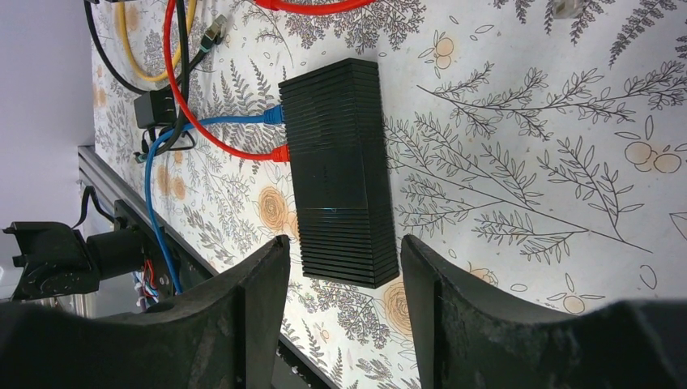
Which lies at the greater depth: the point at <185, 349> or the point at <499, 182>?
The point at <499, 182>.
distance camera the point at <349, 160>
I need it in mm.
214 millimetres.
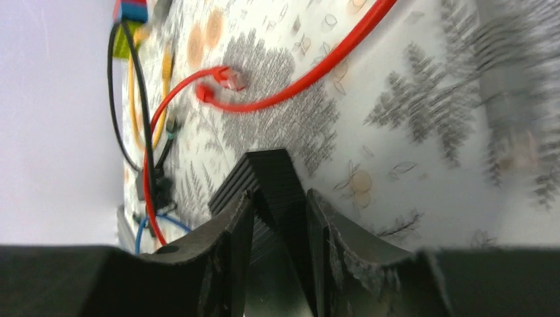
Which lies at the greater depth: the point at <32, 137> or the point at <104, 210>?
The point at <104, 210>.
distance camera the point at <164, 117>
I need it in mm.
346 millimetres.
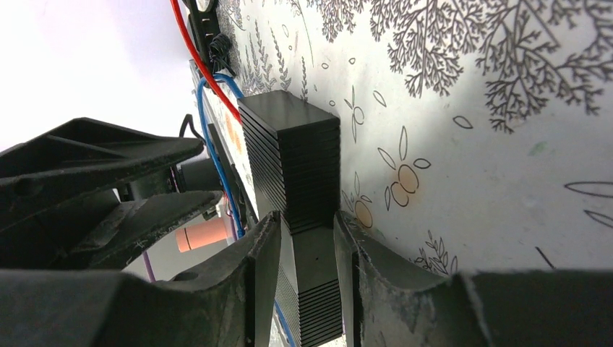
Which lies at the greater depth: the point at <423, 28> or the point at <87, 43>?
The point at <87, 43>.
distance camera the point at <20, 121>
I need it in mm.
589 millimetres.
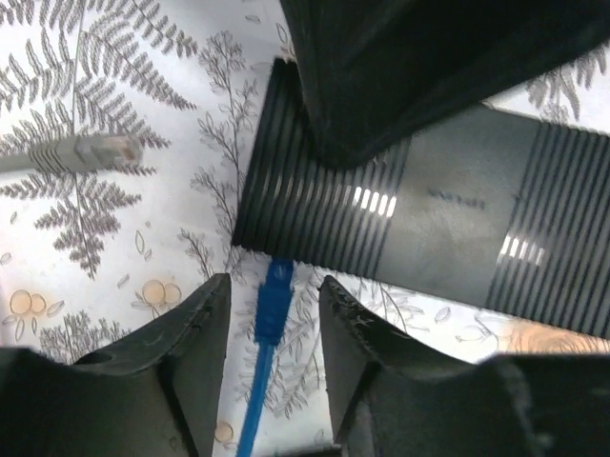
Which lies at the greater depth: the point at <87, 82> or the point at <341, 246>?
The point at <87, 82>.
distance camera the point at <274, 149>
I need it in mm.
136 millimetres.
